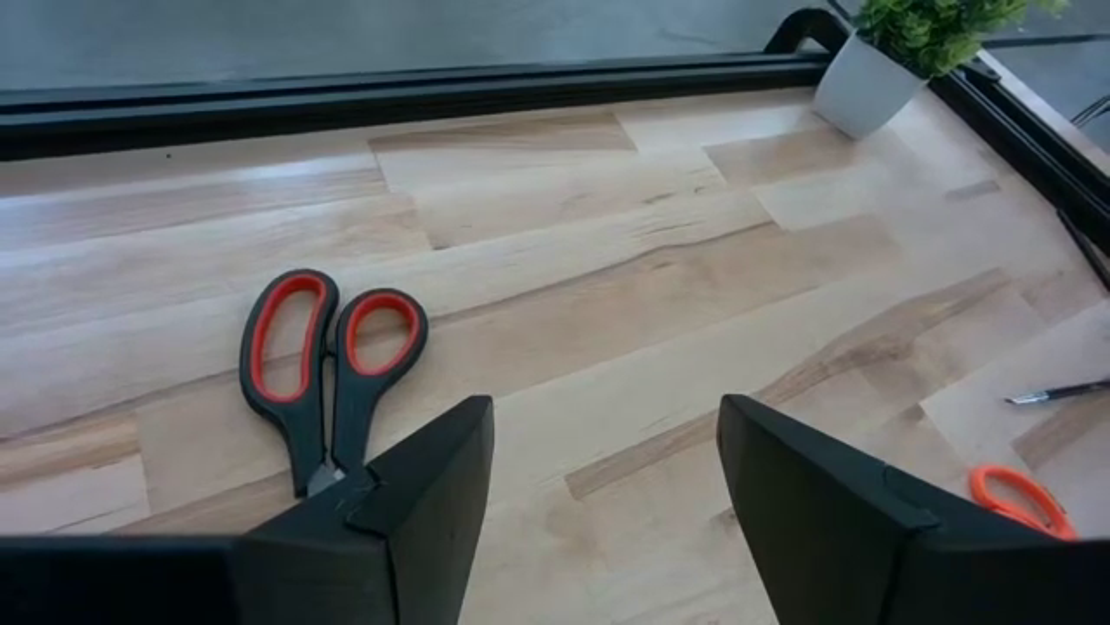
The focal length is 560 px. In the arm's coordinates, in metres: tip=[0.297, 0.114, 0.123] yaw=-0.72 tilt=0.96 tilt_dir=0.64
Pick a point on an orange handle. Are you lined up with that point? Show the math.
Orange handle: at (1017, 500)
Spot straight below the gripper: (488, 554)
Error right in the image ≈ 0.292 m
Error up in the image ≈ 0.040 m
Image right, in the arm's axes = (cos(yaw), sin(yaw)) = (cos(-0.72), sin(-0.72)) = (0.752, -0.659)
Image up, in the arm's axes = (-sin(yaw), cos(yaw)) = (0.659, 0.752)
Move = error right × image right + error up × image up = 0.292 × (0.752, -0.659) + 0.040 × (0.659, 0.752) = (0.246, -0.162) m
Goal = tip + move = (0.297, 0.114) + (0.246, -0.162) = (0.543, -0.048) m
Length of the move = √(0.246² + (-0.162)²) = 0.295 m
Lined up (within 0.02 m)? 0.295 ≥ 0.02, so no
